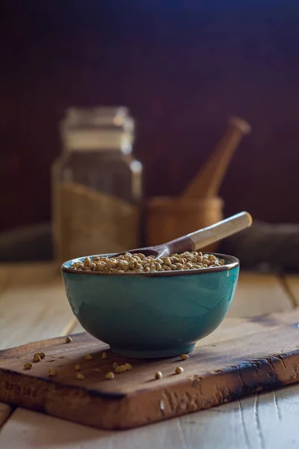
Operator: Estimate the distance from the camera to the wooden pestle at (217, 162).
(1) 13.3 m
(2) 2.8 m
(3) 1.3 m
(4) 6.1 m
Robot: 3
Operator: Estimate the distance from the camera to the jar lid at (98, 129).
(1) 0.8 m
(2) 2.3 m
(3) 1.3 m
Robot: 3
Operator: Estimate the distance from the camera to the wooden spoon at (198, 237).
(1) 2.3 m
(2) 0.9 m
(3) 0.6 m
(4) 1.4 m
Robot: 2
